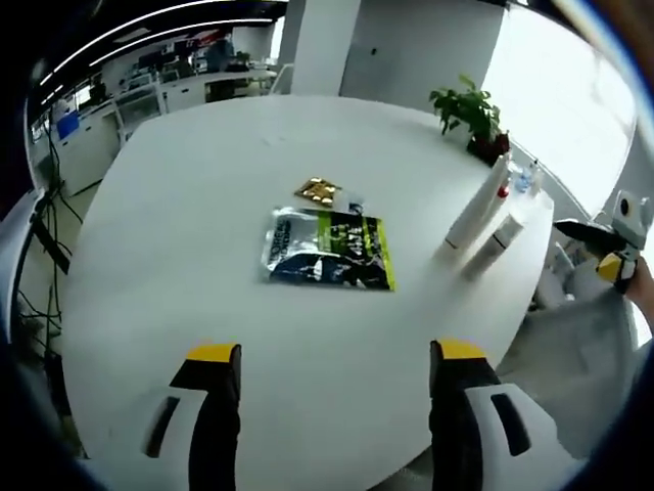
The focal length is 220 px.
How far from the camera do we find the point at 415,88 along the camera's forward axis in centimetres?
209.5

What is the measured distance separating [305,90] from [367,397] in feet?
9.902

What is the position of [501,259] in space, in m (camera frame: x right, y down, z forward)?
(0.333, 0.026, 0.329)

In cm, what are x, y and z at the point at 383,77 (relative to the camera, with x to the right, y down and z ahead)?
(74.2, -239.7, 232.9)

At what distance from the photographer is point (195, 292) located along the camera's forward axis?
0.198 metres

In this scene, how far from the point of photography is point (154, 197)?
0.907 feet

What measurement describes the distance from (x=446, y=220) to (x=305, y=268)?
0.283 m

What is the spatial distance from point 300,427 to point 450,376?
146 mm

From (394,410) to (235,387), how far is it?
161 mm

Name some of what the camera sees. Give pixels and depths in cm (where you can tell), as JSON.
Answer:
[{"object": "table", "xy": [204, 225], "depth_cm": 26.0}, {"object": "window", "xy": [572, 92]}]

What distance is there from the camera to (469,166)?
65.7 cm

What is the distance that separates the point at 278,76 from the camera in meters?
1.266

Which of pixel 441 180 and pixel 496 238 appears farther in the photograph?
pixel 441 180

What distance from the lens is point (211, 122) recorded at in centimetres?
52.6

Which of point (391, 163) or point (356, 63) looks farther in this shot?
point (356, 63)

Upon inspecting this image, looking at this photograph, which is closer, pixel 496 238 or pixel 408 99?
pixel 496 238

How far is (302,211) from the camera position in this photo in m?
0.306

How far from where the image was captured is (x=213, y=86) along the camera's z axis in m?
2.112
